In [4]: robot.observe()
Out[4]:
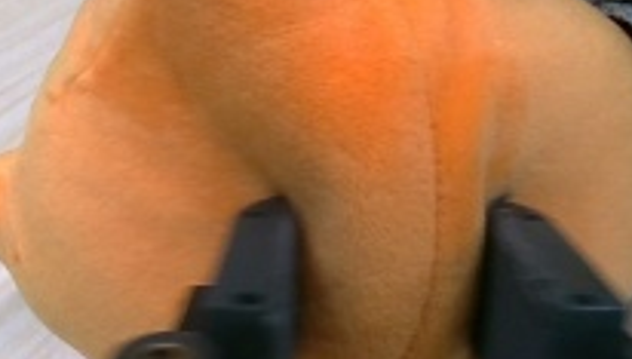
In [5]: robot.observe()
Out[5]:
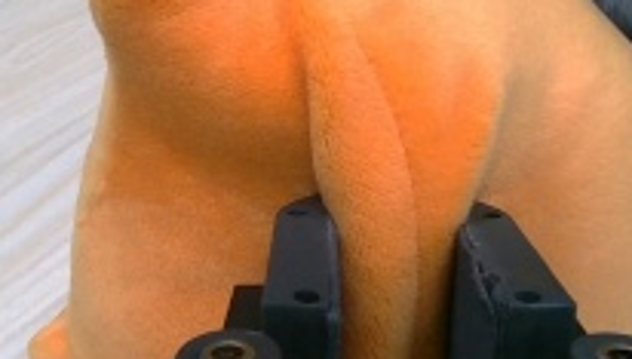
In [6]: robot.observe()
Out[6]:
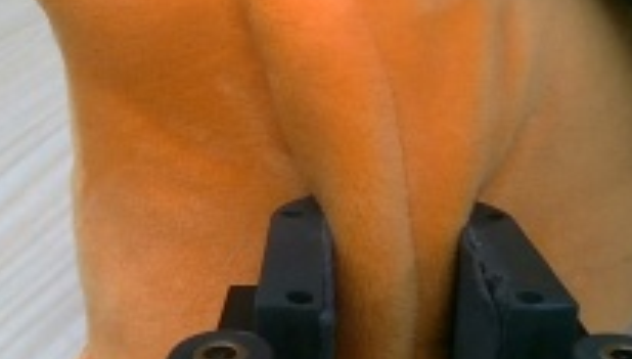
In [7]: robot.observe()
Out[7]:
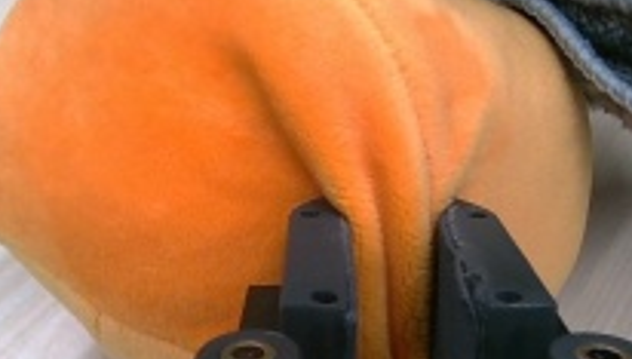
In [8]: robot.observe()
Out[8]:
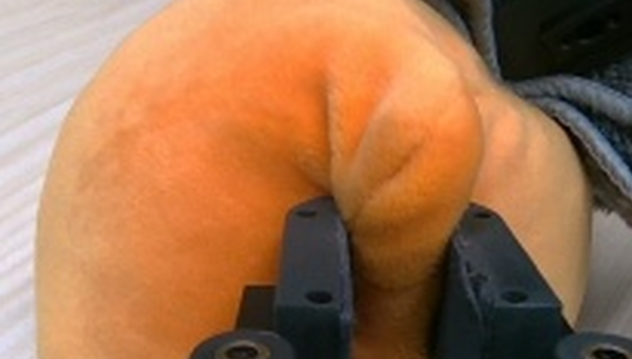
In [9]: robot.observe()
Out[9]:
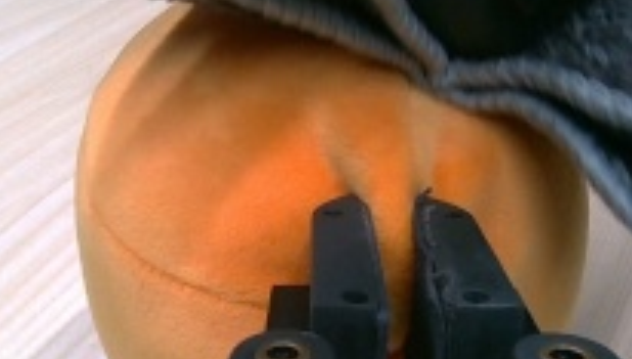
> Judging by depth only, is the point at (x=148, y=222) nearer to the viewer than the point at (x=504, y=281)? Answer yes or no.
no
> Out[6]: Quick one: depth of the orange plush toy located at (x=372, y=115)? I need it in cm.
Approximately 10.3 centimeters.
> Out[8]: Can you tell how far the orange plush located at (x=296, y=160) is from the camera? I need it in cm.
9.7 centimeters from the camera.
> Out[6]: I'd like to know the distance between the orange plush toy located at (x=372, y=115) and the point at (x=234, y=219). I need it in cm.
About 2.9 centimeters apart.
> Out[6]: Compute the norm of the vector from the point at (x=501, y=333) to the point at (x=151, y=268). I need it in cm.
approx 6.5 centimeters
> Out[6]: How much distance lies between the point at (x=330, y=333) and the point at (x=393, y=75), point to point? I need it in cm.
Around 5.5 centimeters.
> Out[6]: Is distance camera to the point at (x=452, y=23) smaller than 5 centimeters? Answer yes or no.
no
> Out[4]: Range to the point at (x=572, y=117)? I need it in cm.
Maybe 10.9 centimeters.
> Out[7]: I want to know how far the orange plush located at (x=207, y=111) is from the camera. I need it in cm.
9.8 centimeters.
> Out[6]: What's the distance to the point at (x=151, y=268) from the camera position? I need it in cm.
The camera is 11.7 centimeters from the point at (x=151, y=268).
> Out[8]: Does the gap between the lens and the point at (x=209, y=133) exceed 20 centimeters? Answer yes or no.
no
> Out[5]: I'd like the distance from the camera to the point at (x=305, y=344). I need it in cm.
It's roughly 7.3 centimeters from the lens.
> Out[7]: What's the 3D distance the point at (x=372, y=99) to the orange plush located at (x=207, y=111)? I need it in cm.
Around 2.5 centimeters.
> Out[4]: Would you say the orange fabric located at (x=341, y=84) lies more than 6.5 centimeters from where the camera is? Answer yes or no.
yes
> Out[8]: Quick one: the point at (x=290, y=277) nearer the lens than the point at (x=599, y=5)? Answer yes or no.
yes
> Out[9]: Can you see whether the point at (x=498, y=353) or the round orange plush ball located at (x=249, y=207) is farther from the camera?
It's the round orange plush ball located at (x=249, y=207).
